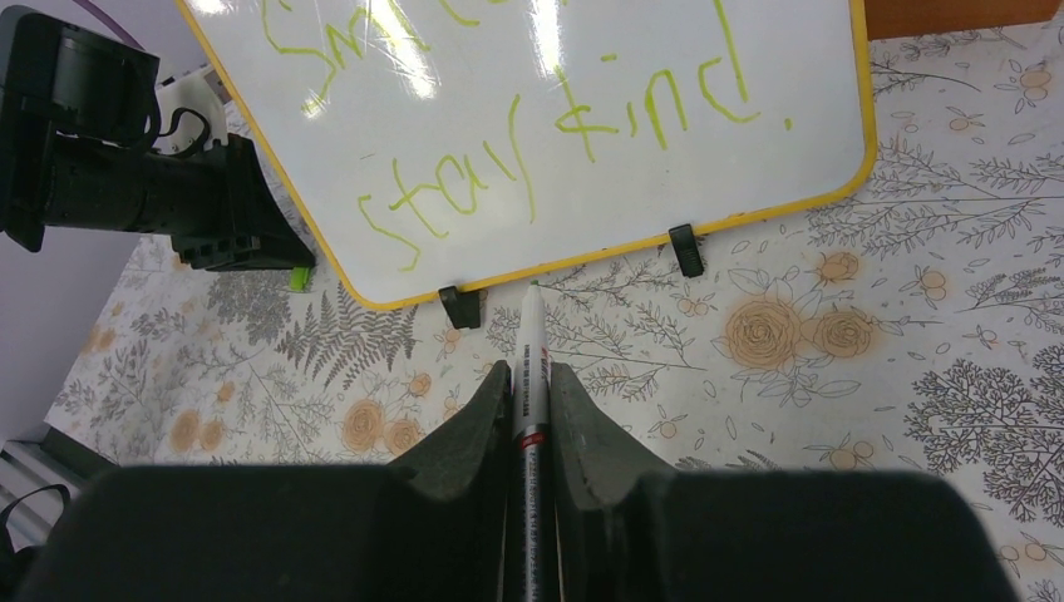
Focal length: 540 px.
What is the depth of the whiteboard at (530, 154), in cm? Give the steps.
Physical size ≈ 36.1 cm
Edge pixels: (266, 154), (873, 154)
Size in the image = 873 − 266 = 607 px
Distance from the camera = focal length × physical size / size in the image = 540 × 36.1 / 607 = 32.1 cm
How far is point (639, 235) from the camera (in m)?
0.33
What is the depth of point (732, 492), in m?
0.03
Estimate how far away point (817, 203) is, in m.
0.29
